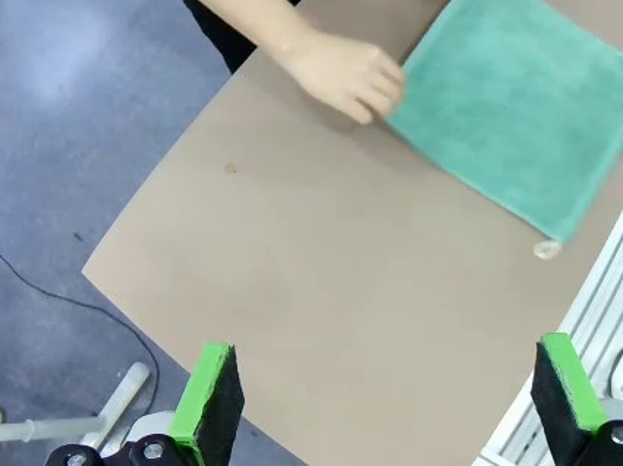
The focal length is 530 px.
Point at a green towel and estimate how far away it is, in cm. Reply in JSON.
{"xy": [521, 104], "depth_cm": 75.7}
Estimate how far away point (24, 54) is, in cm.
193.7
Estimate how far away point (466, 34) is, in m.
0.794
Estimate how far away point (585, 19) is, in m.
0.806
